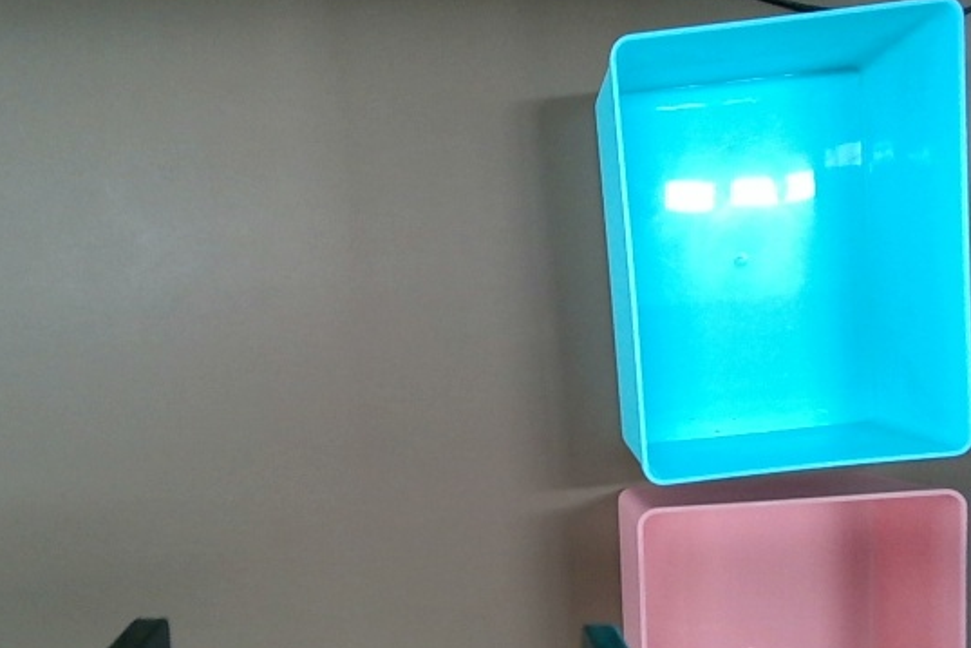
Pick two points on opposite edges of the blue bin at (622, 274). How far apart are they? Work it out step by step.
Physical span ≈ 32.1 cm
Edge pixels: (775, 16), (814, 467)
Span in the image = √((814 − 775)² + (467 − 16)²) = 453 px
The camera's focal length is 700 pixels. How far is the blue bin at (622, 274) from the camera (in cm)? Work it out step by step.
Depth = focal length × physical span ÷ span in the image = 700 × 32.1 ÷ 453 = 49.6 cm
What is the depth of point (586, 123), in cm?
57.9
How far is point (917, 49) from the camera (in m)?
0.509
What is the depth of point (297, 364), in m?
0.605
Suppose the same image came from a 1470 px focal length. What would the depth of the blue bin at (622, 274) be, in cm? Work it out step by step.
Depth = focal length × physical span ÷ span in the image = 1470 × 32.1 ÷ 453 = 104.2 cm
